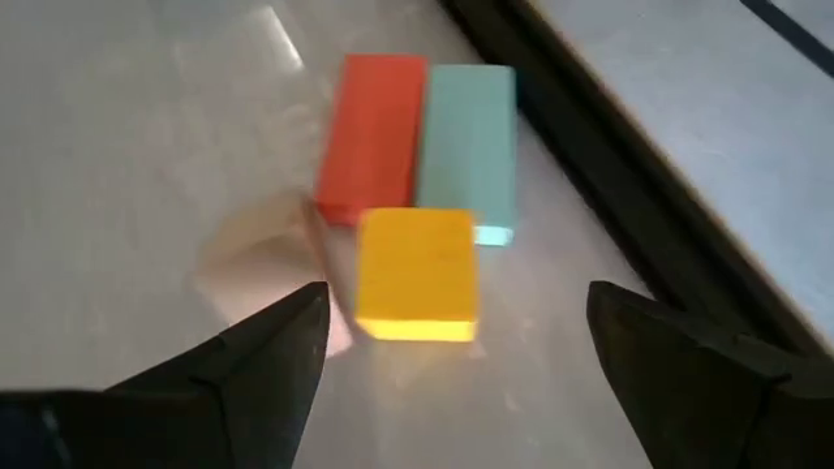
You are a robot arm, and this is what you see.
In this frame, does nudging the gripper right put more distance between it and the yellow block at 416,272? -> Yes.
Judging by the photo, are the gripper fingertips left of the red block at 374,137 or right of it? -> Right.
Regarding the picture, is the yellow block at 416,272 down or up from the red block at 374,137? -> Down.
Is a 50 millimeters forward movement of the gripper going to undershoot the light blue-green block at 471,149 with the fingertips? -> No.
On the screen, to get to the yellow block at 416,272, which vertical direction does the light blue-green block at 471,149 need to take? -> Down.
